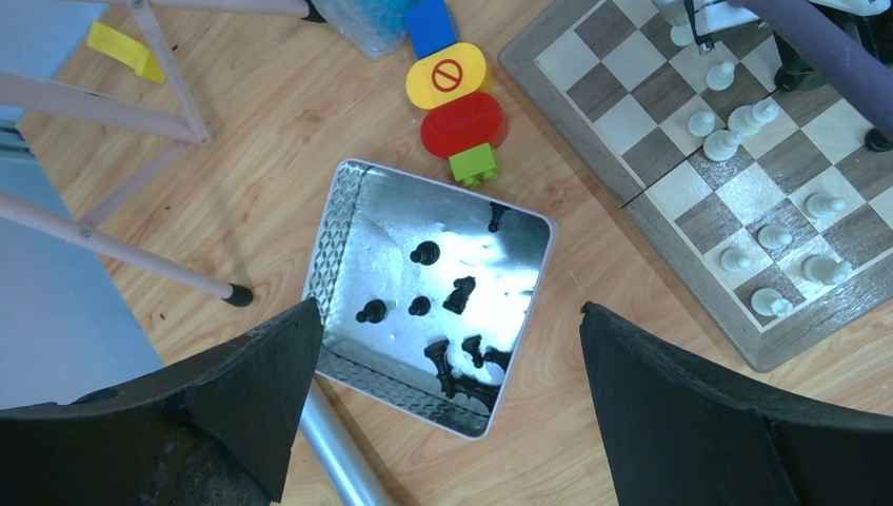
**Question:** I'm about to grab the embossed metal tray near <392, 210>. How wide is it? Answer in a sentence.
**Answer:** I'd say 18.0 cm.

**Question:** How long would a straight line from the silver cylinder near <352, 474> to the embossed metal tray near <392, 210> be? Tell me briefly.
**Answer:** Straight line: 22.4 cm.

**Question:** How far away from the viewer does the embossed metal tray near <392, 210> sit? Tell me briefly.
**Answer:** About 38.5 cm from the camera.

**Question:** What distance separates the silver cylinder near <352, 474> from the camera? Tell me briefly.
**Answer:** Estimated at 37.9 cm.

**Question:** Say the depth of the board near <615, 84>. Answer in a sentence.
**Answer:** That's 31.1 cm.

